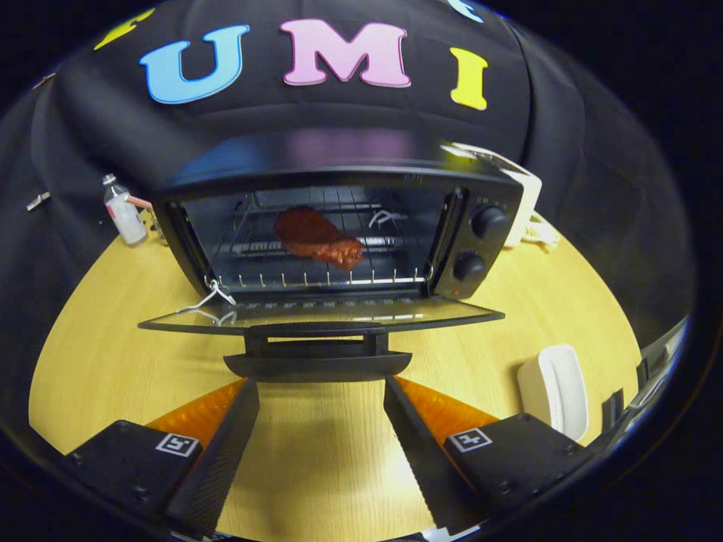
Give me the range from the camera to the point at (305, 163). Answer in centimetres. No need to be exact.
18 cm.
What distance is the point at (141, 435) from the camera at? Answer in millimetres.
46 mm.
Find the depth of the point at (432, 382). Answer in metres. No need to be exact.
0.24 m.
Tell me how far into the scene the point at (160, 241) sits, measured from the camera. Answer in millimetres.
380 mm.
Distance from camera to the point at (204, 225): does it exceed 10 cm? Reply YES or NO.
YES.
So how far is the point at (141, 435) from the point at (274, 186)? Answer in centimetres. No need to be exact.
19 cm.
